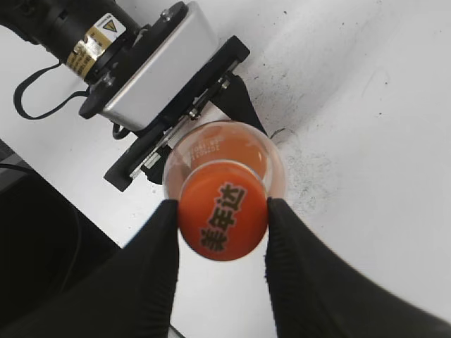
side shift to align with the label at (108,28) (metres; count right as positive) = -0.07
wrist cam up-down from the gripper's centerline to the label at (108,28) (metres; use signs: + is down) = -0.06
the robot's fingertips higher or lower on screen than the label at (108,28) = lower
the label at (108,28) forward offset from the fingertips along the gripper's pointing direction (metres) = 0.13
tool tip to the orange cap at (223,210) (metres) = 0.02
